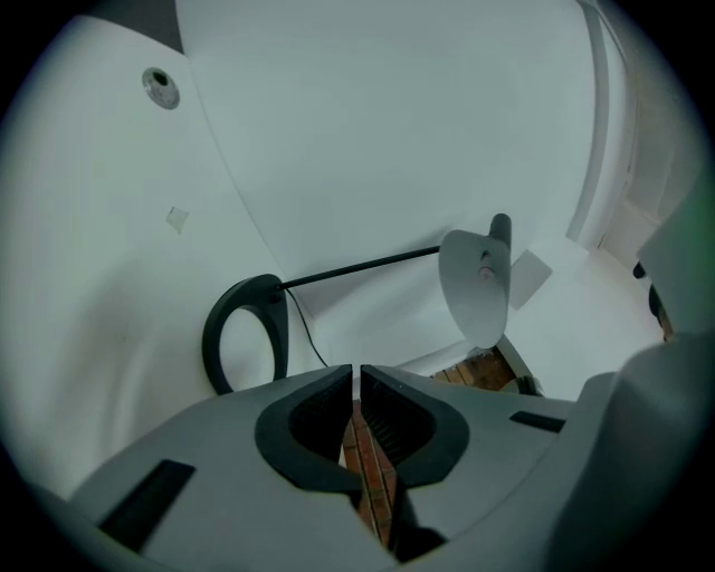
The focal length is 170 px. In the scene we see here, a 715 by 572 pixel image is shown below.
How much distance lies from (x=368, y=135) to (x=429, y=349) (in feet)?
1.792

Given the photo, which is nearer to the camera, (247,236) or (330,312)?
(247,236)

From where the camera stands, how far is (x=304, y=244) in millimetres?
320

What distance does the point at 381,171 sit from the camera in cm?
25.3

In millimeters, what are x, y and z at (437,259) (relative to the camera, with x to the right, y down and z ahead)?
(218, -64, 418)

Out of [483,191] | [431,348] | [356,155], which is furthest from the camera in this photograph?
[431,348]

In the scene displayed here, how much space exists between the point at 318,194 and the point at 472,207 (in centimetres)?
34.6

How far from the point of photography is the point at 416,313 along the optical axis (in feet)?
1.795

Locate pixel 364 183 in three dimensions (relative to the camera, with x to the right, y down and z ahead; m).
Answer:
(0.016, -0.172, 0.264)

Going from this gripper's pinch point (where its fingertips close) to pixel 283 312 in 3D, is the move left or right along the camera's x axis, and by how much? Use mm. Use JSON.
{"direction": "left", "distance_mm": 126}

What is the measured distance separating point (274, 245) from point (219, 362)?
24.1cm

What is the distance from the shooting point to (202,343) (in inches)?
4.51

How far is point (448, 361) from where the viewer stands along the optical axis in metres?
0.574

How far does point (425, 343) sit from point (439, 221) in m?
0.361

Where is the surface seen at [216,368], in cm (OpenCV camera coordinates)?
(-12.1, 7.4, 11.3)

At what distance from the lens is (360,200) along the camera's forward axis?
283 mm

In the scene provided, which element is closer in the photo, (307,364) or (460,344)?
(307,364)

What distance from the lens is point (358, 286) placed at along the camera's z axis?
0.416m

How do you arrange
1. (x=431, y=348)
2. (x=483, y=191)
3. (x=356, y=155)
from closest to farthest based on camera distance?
(x=356, y=155) < (x=483, y=191) < (x=431, y=348)

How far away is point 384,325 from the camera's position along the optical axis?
1.797ft

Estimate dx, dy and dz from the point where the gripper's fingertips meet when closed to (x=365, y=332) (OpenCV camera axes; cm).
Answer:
(2.7, 10.9, 44.0)

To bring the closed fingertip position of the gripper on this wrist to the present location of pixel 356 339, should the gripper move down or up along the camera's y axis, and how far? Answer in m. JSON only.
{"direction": "down", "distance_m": 0.130}

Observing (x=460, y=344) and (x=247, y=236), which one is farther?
(x=460, y=344)

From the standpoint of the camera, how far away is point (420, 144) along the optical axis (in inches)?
8.99

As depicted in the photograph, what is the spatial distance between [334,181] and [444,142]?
0.212m

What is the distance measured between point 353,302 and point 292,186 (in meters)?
0.309

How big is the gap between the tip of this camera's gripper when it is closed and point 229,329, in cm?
15.3
